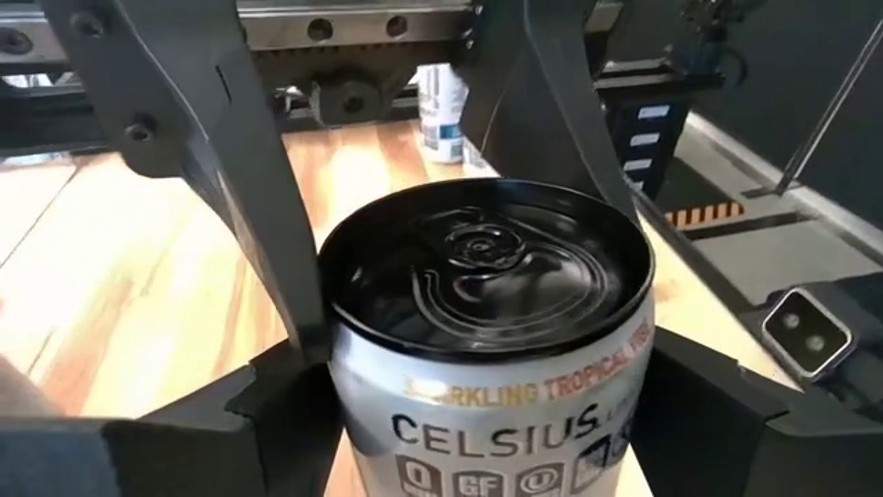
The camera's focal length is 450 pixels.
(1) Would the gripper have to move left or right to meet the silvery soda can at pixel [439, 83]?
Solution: Left!
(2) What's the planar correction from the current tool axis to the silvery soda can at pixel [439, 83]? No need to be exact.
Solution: 2 cm left, then 6 cm up.
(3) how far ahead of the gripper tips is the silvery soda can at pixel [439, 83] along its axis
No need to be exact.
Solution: 38 cm forward.
